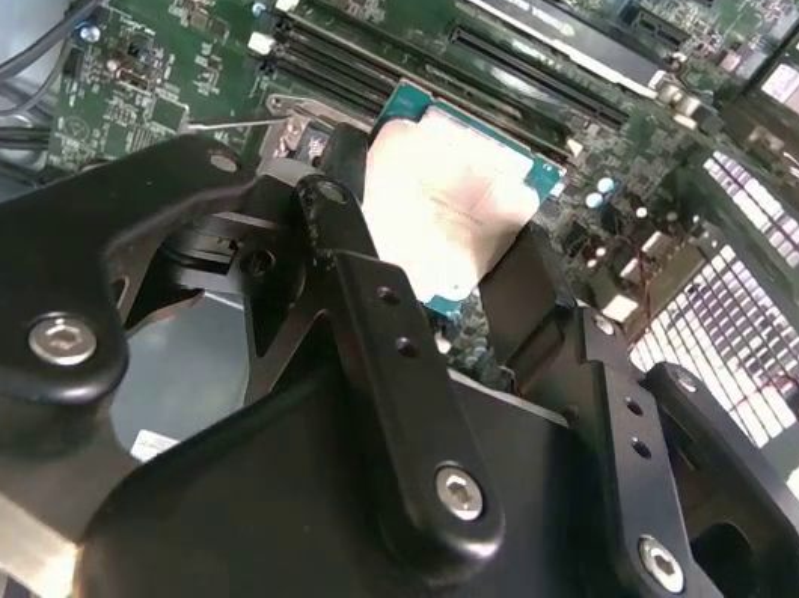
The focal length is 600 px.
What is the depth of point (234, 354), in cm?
31.5
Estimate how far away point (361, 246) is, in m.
0.099
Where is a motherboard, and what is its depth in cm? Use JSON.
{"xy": [590, 29], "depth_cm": 19.5}
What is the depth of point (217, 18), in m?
0.264
